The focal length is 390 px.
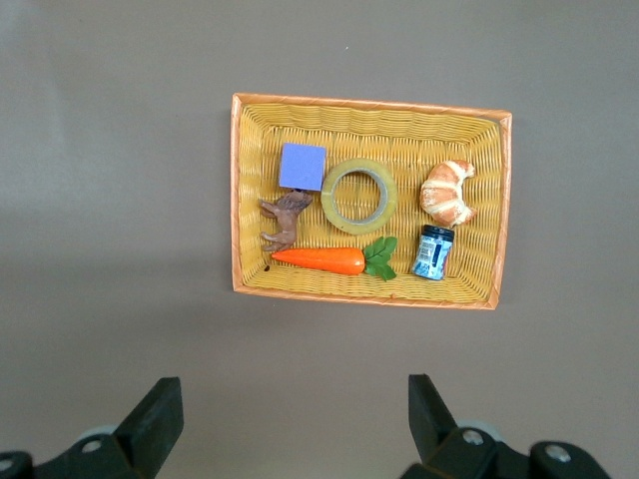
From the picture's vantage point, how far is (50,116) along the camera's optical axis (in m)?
0.598

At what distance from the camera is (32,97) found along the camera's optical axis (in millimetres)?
595

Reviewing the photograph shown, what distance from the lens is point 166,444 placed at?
5.28 inches

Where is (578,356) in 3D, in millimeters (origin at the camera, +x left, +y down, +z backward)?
(-431, 194, -642)

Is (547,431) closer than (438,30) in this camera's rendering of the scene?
No

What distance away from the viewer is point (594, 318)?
0.635 m

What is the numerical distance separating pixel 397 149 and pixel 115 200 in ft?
1.490

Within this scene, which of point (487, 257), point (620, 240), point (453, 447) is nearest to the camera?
point (453, 447)

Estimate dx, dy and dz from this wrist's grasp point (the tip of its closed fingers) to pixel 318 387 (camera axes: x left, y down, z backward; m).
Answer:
(-0.005, 0.186, -0.483)

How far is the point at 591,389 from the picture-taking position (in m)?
0.648

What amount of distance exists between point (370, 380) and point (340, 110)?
43.4 cm

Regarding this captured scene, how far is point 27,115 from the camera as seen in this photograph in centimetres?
59.8

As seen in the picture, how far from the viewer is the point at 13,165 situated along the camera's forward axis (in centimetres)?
60.6

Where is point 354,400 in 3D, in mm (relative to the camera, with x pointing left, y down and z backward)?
(-56, 269, -649)

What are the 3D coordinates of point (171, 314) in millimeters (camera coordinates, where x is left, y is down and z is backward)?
(247, 121, -633)

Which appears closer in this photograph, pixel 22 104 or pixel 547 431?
pixel 22 104

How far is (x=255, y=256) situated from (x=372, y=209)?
0.198 metres

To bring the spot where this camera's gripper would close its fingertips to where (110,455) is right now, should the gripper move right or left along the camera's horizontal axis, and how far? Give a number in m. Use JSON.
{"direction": "left", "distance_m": 0.044}

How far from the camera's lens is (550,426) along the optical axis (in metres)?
0.655

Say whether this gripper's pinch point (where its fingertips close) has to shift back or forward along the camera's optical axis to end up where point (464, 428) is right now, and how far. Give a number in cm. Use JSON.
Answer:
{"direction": "back", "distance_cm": 5.6}

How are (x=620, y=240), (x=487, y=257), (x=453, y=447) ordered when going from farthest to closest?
(x=620, y=240)
(x=487, y=257)
(x=453, y=447)

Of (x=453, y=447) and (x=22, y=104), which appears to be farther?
(x=22, y=104)

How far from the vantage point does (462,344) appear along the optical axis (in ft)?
2.096

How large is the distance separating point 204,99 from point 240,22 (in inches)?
5.04

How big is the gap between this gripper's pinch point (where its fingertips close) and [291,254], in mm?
440

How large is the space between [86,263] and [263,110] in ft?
1.250

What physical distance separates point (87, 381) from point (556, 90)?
35.27 inches
